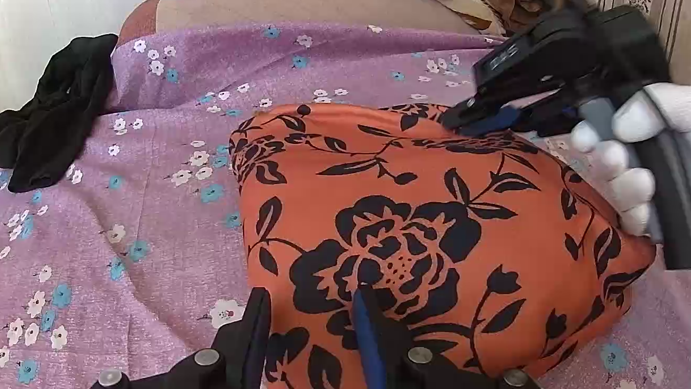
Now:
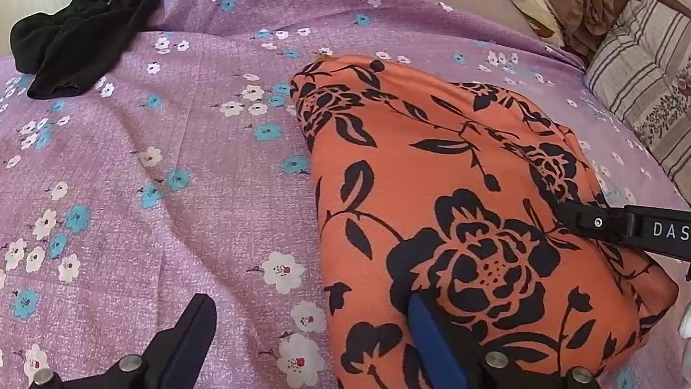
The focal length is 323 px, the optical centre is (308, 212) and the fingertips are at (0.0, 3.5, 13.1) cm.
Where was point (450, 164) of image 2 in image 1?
[354, 180]
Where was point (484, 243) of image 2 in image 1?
[386, 242]
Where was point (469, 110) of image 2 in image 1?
[397, 130]
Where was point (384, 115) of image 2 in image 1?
[300, 154]
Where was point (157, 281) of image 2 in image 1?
[127, 339]
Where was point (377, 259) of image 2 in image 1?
[282, 273]
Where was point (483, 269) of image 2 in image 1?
[387, 268]
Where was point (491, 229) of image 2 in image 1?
[397, 224]
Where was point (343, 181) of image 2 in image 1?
[258, 217]
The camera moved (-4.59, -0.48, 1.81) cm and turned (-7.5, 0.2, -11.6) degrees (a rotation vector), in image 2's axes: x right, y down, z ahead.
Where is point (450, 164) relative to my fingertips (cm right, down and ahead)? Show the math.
In image 1: (354, 180)
Lens distortion: too large to triangulate
Depth by eye ≈ 14.8 cm
Right of the camera ≈ 7.0 cm
Down from the camera ≈ -2.4 cm
From the fingertips = (right, down, depth) - fingertips = (7.0, -2.4, 14.8) - (0.0, 3.5, 13.1) = (7.0, -5.9, 1.7) cm
If I closed now, would that point be between the fingertips? no
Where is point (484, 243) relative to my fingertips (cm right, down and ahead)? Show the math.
In image 1: (386, 242)
Lens distortion: too large to triangulate
Depth by eye ≈ 12.0 cm
Right of the camera ≈ 7.4 cm
Down from the camera ≈ 1.3 cm
From the fingertips = (right, down, depth) - fingertips = (7.4, 1.3, 12.0) - (0.0, 3.5, 13.1) = (7.4, -2.2, -1.1) cm
If I closed now, would that point be between the fingertips? no
